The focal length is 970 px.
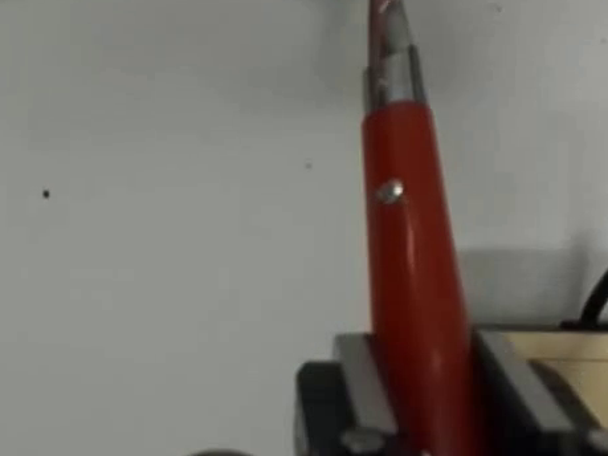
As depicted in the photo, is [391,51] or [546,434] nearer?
[546,434]

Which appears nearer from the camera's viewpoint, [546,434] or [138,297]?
[546,434]

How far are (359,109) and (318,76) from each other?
0.01 m

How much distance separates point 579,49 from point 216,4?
0.329 feet

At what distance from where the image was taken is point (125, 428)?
0.904 feet

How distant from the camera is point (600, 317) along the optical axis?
27.4 centimetres

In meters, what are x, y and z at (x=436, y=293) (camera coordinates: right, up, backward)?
(0.021, -0.011, -0.159)

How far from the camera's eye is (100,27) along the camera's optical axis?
276mm

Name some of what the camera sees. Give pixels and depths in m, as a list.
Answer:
- spoon (409, 208): 0.166 m

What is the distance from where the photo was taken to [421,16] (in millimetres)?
274

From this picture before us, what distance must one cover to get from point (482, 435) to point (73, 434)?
162 millimetres

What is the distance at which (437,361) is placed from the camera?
0.501 feet

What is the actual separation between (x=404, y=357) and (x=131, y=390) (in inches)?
5.52

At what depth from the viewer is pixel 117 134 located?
0.28 m

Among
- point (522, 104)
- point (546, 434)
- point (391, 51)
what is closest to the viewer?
point (546, 434)

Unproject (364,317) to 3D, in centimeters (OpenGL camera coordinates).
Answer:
(1.7, -2.5, -27.5)

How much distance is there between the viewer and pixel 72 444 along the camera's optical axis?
27.6cm

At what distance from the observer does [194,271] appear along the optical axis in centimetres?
27.5
